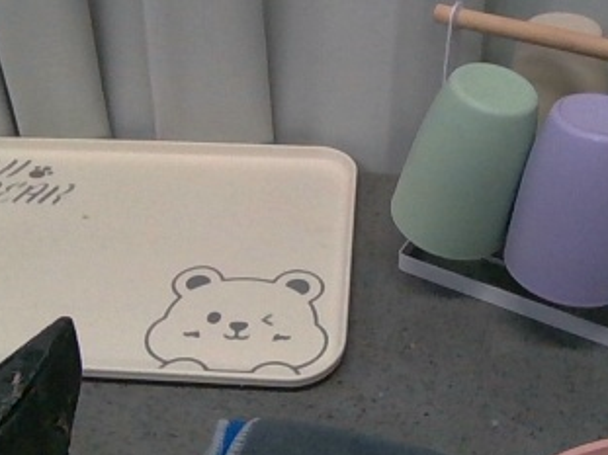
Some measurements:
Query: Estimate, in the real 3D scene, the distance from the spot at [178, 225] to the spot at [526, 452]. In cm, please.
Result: about 30.6 cm
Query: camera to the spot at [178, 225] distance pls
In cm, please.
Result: about 60.8 cm
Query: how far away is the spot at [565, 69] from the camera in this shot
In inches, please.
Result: about 19.8 in
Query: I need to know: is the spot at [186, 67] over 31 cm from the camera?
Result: yep
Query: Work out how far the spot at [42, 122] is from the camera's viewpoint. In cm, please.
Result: about 68.3 cm
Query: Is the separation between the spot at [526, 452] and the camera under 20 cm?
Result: nope
